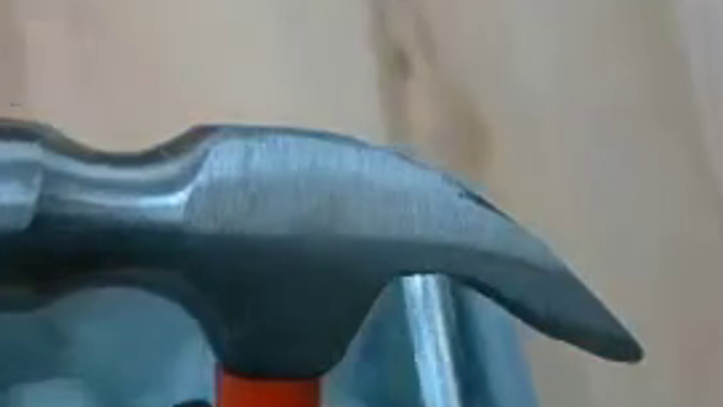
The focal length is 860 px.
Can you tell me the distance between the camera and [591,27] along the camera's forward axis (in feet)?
0.83

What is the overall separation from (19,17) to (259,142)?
11.8cm

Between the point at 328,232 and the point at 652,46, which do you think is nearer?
the point at 328,232

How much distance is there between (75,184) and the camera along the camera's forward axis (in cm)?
7.8

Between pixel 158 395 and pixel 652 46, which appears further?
pixel 652 46

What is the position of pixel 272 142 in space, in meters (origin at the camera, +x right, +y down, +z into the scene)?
(-0.009, -0.006, 0.086)

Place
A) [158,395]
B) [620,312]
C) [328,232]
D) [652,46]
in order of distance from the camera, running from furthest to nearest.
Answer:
[652,46]
[620,312]
[158,395]
[328,232]

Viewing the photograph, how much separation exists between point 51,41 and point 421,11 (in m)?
0.09

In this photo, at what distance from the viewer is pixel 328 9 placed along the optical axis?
216mm

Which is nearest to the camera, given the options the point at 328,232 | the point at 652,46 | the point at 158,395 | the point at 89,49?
the point at 328,232

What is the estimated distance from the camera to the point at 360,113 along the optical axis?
0.690 feet

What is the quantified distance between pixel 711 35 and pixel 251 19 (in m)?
0.14

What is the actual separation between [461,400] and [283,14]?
98 mm

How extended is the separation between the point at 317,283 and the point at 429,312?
0.10 metres

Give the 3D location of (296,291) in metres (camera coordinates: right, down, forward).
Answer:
(-0.007, 0.009, 0.086)

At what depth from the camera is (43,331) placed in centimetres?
14.6

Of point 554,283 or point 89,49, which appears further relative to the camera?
point 89,49

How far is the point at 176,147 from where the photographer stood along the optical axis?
0.277 feet

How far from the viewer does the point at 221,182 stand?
0.08 meters

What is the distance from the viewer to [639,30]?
25.9cm

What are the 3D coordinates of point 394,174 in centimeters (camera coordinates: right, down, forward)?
(0.3, -0.3, 8.9)

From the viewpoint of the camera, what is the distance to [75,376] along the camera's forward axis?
0.14 meters

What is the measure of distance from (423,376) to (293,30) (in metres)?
0.09
